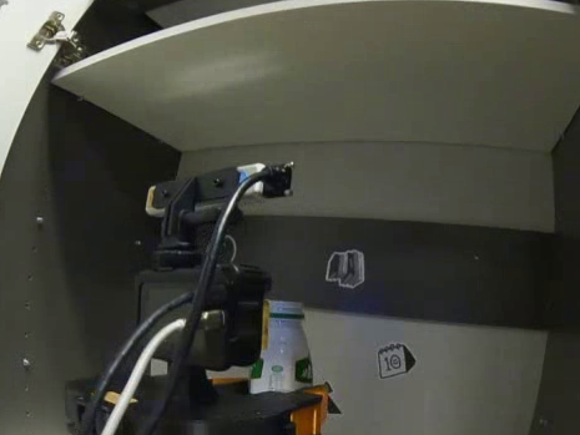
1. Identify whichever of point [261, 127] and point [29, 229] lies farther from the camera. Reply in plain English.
Point [261, 127] is the farther one.
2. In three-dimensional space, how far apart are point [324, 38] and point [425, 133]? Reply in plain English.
Estimated: 0.177 m.
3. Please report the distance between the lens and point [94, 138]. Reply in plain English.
0.405 m.
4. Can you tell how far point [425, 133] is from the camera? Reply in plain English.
About 0.397 m.
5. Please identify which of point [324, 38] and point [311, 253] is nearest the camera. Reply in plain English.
The nearer one is point [324, 38].
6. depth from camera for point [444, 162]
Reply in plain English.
I'd say 0.396 m.
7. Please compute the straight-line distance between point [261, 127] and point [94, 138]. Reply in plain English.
It's about 0.189 m.
